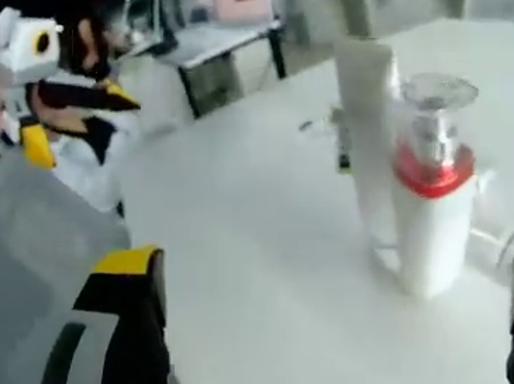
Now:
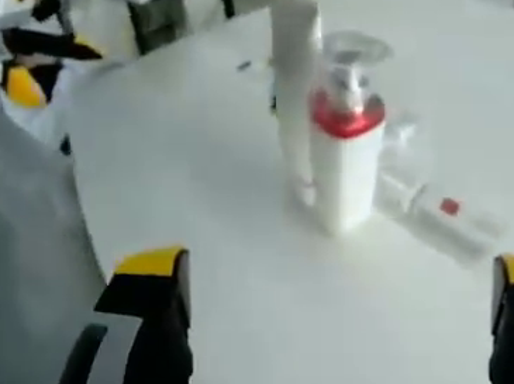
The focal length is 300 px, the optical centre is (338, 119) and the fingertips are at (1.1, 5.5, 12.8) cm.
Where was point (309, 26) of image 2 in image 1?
[383, 71]
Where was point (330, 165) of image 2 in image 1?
[417, 225]
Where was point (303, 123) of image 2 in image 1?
[384, 181]
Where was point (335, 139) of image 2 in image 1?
[425, 198]
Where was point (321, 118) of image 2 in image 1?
[407, 176]
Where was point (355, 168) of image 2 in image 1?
[446, 226]
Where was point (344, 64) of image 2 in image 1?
[428, 112]
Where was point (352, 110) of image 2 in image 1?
[441, 164]
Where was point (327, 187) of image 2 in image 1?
[413, 249]
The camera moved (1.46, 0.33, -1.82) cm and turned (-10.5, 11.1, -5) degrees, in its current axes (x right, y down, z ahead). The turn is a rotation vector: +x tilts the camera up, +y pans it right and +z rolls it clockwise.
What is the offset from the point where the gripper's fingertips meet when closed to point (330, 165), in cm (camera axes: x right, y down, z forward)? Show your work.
Same point in image 1: (417, 225)
Lens distortion: too large to triangulate
Depth by eye ≈ 18.5 cm
Right of the camera = (x - centre x) * depth / focal length = (330 - 338) * 18.5 / 300 = -0.5 cm
Down from the camera = (y - centre y) * depth / focal length = (165 - 119) * 18.5 / 300 = 2.8 cm
From the fingertips = (right, down, depth) - fingertips = (-0.5, 2.8, 18.5) - (1.1, 5.5, 12.8) = (-1.6, -2.7, 5.7) cm
Is that point where the fingertips would close? no
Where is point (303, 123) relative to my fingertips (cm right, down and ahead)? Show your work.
Same point in image 1: (384, 181)
Lens distortion: small
With the camera's turn undone = (384, 181) rotated by (10.5, -11.1, 5) degrees = (322, 126)
Parallax in x = 322 - 303 = 19 px
Pixels from centre = 322 - 338 = -16 px
Depth = (focal length * move right - pixels from centre * move ahead) / parallax = (300 * 1.46 - (-16) * (-1.82)) / 19 = (438 - 29.12) / 19 = 408.88 / 19 = 21.5 cm
Right of the camera = (x - centre x) * depth / focal length = (303 - 338) * 21.5 / 300 = -2.5 cm
Down from the camera = (y - centre y) * depth / focal length = (123 - 119) * 21.5 / 300 = 0.3 cm
From the fingertips = (right, down, depth) - fingertips = (-2.5, 0.3, 21.5) - (1.1, 5.5, 12.8) = (-3.6, -5.2, 8.7) cm
Is that point where the fingertips would close? no
